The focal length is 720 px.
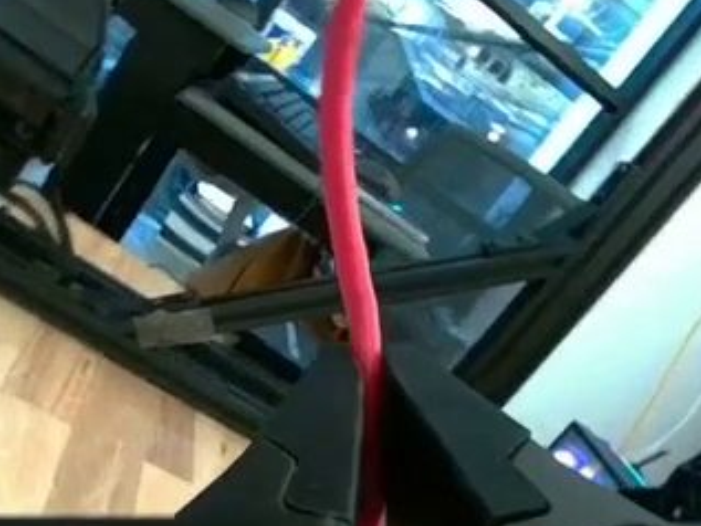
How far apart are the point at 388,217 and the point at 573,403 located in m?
2.439

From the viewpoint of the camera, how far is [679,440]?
107.56 inches

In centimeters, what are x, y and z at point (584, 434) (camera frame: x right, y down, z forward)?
(87.3, 64.4, 278.3)

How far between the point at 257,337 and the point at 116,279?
0.119 m

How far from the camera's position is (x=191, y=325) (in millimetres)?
451

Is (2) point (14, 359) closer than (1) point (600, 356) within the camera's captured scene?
Yes

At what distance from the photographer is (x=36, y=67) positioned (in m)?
0.377

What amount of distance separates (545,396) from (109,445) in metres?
2.943

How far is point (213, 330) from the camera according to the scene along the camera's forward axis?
455mm

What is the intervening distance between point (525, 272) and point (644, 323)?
104.65 inches

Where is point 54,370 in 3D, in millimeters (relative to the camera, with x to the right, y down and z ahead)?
(-171, 62, 400)

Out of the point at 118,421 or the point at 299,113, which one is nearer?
the point at 118,421

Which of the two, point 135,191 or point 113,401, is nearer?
point 113,401

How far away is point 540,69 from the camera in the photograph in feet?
11.211

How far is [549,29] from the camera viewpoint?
10.877ft

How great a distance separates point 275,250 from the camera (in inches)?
52.21

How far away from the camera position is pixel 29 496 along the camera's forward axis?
0.309 m
